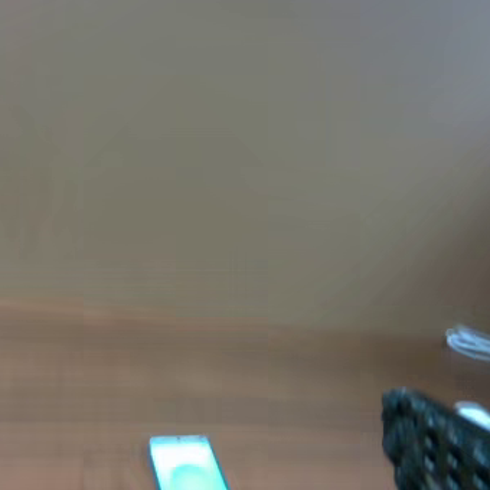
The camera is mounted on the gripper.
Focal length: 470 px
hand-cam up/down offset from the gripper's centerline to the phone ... Down: 335 mm
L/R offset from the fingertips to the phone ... Right: 15 mm
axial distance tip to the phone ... 237 mm
